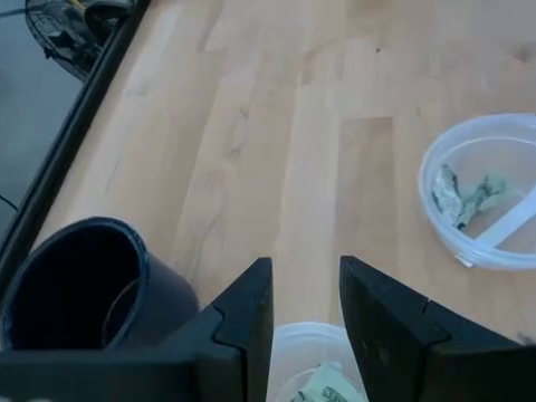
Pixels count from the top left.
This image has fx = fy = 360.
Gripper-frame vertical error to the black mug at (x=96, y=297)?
down: 0.110 m
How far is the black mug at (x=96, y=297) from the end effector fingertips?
0.234 m
